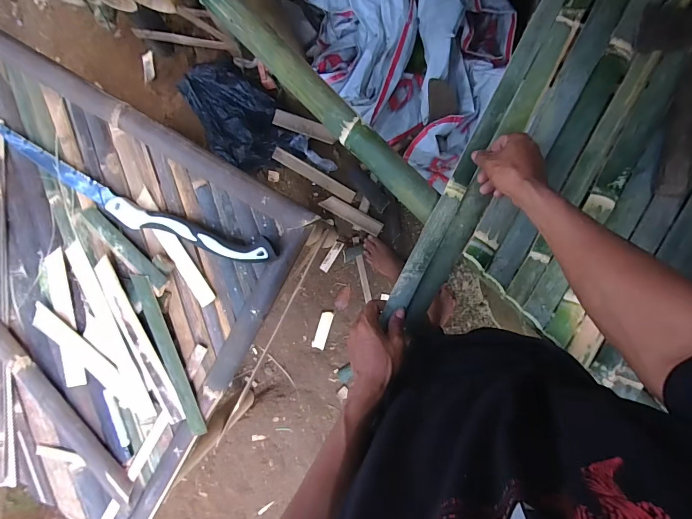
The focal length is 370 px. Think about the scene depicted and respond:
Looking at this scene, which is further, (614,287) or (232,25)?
(232,25)

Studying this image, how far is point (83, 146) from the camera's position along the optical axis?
0.722 m

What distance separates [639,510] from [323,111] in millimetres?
568

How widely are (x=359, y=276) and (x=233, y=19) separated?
34.66 inches

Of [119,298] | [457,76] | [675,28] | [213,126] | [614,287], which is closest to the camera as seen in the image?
[614,287]

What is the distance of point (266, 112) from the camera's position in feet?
4.137

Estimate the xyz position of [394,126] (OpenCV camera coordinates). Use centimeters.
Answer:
(15.4, -42.6, 119.2)

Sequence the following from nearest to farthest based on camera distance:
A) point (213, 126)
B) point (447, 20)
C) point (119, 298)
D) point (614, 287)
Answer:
point (614, 287) < point (119, 298) < point (447, 20) < point (213, 126)

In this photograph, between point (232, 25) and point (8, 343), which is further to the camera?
point (8, 343)

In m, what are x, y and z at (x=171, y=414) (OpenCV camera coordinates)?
(-0.331, 0.293, 0.703)

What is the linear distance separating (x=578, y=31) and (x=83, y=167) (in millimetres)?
874

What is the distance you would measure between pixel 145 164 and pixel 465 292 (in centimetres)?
100.3

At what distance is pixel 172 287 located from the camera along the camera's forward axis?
710mm

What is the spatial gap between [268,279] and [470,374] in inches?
15.69

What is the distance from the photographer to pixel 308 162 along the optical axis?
1.291 meters

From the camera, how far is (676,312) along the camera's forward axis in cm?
28.6

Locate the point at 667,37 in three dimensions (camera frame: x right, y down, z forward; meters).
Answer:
(0.462, -0.319, 0.534)

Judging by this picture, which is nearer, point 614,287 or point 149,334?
point 614,287

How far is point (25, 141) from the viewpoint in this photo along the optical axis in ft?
2.316

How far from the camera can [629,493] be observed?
0.194 m

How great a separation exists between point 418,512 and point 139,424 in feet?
2.246

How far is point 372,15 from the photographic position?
1.031 meters

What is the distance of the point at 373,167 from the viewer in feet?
1.925
